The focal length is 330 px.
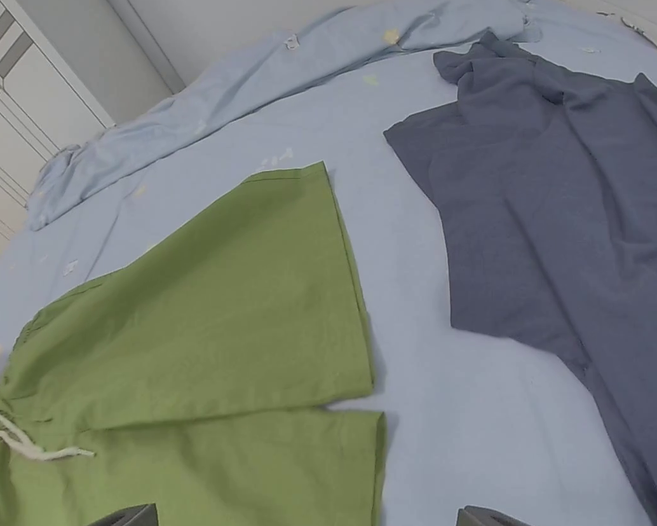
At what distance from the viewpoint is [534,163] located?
0.264 metres

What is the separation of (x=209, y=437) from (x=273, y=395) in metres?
0.053

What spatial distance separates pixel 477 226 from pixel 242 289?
192 millimetres

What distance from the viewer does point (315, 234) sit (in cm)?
29.3

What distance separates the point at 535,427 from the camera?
0.473ft

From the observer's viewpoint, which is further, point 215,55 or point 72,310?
point 215,55

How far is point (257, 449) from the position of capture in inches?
6.66

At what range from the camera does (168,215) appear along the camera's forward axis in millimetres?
442

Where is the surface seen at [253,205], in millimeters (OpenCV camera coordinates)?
(-74, -60, 336)

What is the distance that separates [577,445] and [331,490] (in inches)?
5.31

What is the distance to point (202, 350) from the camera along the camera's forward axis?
228 mm

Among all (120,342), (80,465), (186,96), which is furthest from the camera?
(186,96)

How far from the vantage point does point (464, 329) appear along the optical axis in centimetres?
19.4

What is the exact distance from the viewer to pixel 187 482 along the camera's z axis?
0.170 meters

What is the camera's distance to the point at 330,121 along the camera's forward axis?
45.5 centimetres

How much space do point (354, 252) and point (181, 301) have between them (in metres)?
0.167

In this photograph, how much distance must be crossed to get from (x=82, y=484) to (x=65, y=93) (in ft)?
4.691

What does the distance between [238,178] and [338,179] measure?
153mm

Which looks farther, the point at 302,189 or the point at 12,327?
the point at 12,327

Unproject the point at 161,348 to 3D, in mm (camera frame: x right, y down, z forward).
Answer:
(-136, 64, 239)

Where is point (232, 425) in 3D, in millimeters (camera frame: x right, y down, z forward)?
(-61, 100, 184)

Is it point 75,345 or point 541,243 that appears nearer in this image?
point 541,243

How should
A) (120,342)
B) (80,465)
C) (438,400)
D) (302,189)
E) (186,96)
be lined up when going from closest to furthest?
1. (438,400)
2. (80,465)
3. (120,342)
4. (302,189)
5. (186,96)
